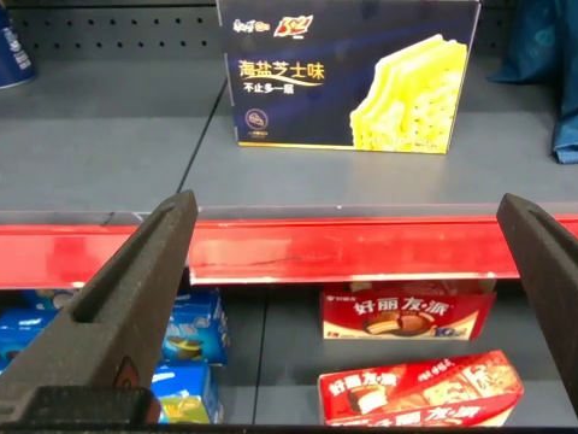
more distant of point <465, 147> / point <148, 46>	Point <148, 46>.
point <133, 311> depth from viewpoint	8 cm.
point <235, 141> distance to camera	33 cm.
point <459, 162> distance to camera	30 cm.
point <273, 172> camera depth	30 cm.
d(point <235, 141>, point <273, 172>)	6 cm.
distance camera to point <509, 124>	34 cm.
